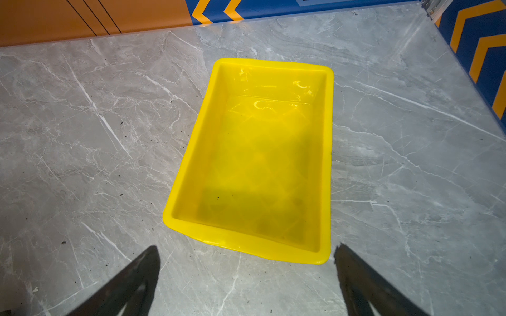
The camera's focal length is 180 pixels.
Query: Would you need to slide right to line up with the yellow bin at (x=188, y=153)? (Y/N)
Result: N
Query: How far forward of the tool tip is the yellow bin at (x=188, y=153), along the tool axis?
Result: ~14.0 cm
